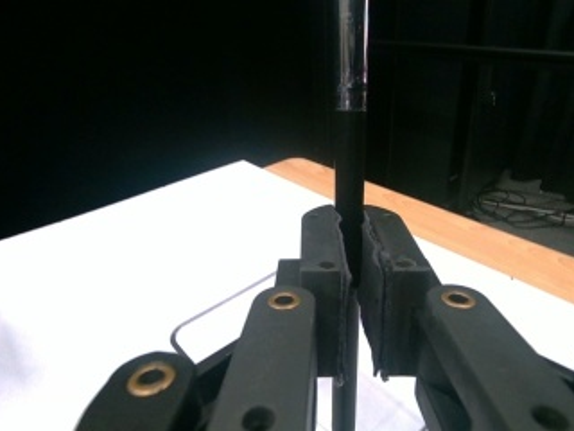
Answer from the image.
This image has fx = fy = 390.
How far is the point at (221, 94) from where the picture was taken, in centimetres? Somewhere near 89.2 cm.
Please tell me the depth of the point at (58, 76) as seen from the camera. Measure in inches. It's about 26.2 in away.
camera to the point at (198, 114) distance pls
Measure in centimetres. Looks like 86.4 cm.
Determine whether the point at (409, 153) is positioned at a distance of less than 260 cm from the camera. yes
